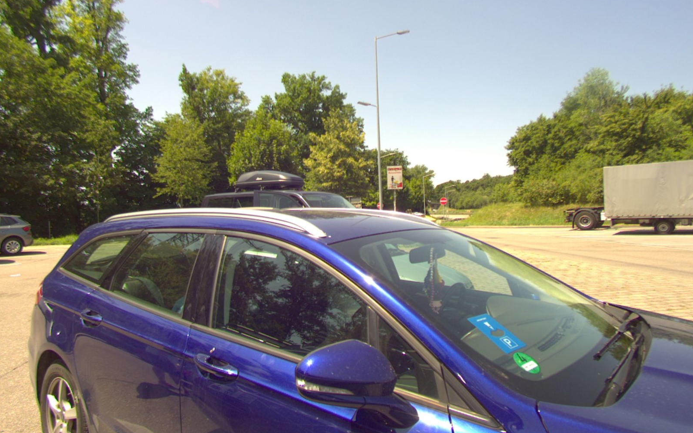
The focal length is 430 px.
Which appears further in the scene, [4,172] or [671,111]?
[671,111]

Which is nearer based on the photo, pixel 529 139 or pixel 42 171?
pixel 42 171

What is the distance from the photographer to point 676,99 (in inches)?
1699

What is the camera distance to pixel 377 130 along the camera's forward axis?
27.3 metres

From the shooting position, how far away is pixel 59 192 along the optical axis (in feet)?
87.3

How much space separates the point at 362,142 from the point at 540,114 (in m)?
33.3

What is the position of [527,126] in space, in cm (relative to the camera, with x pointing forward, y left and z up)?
(5140, -2077, 1011)

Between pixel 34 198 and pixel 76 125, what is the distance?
19.4ft

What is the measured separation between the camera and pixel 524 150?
48484 mm

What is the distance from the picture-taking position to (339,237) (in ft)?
8.26

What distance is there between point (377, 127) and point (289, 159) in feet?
34.0

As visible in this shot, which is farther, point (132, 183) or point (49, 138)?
point (132, 183)

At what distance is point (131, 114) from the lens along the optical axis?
36089 mm

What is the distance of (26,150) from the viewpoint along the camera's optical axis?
25.8m

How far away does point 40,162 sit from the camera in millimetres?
25626

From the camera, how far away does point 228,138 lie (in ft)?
162

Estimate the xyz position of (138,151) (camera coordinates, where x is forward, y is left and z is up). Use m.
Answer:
(36.72, 18.39, 5.53)

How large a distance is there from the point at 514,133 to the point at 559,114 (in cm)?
1153

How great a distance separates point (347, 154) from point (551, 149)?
100.0ft

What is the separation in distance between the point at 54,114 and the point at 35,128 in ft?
6.45

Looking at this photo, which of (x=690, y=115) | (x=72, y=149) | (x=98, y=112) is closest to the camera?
(x=72, y=149)

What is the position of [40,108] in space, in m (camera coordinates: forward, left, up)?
(27.29, 20.46, 6.99)

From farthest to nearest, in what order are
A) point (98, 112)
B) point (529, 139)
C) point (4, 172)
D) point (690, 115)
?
point (529, 139) > point (690, 115) > point (98, 112) > point (4, 172)
